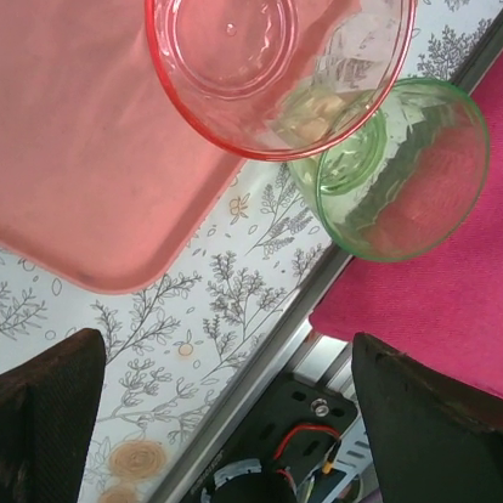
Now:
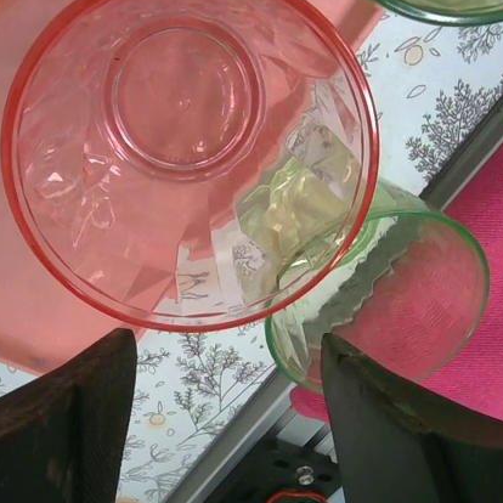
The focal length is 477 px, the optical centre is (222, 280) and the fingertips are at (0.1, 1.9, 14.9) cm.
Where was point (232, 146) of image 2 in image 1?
[270, 69]
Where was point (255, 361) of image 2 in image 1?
[277, 287]
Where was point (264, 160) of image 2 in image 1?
[298, 79]
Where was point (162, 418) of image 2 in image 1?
[190, 348]
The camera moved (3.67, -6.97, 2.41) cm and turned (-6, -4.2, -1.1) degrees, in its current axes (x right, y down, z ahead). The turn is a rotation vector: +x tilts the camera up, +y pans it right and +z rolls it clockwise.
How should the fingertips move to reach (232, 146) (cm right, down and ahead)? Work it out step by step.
In image 1: (270, 69)
Lens distortion: small
Corrected for the turn = (270, 69) rotated by (6, 4.2, 1.1) degrees = (314, 5)
Shift in y = 5 - 146 = -141 px
Pixels from centre = 5 - 280 = -275 px
Depth = (focal length * move down - pixels from centre * move ahead) / shift = (477 * (-6.97) - (-275) * 2.41) / (-141) = (-3324.69 - (-662.75)) / (-141) = -2661.94 / (-141) = 18.9 cm
Right of the camera = (x - centre x) * depth / focal length = (232 - 222) * 18.9 / 477 = 0.4 cm
Down from the camera = (y - centre y) * depth / focal length = (146 - 280) * 18.9 / 477 = -5.3 cm
From the fingertips = (right, down, depth) - fingertips = (0.4, -5.3, 18.9) - (0.1, 1.9, 14.9) = (0.3, -7.2, 4.0) cm
Between the fingers? no
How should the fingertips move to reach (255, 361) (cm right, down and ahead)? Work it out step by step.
In image 1: (277, 287)
Lens distortion: small
Corrected for the turn = (277, 287) rotated by (6, 4.2, 1.1) degrees = (313, 238)
Shift in y = 238 - 361 = -123 px
Pixels from centre = 238 - 280 = -42 px
Depth = (focal length * move down - pixels from centre * move ahead) / shift = (477 * (-6.97) - (-42) * 2.41) / (-123) = (-3324.69 - (-101.22)) / (-123) = -3223.47 / (-123) = 26.2 cm
Right of the camera = (x - centre x) * depth / focal length = (255 - 222) * 26.2 / 477 = 1.8 cm
Down from the camera = (y - centre y) * depth / focal length = (361 - 280) * 26.2 / 477 = 4.4 cm
From the fingertips = (right, down, depth) - fingertips = (1.8, 4.4, 26.2) - (0.1, 1.9, 14.9) = (1.7, 2.5, 11.3) cm
Between the fingers? no
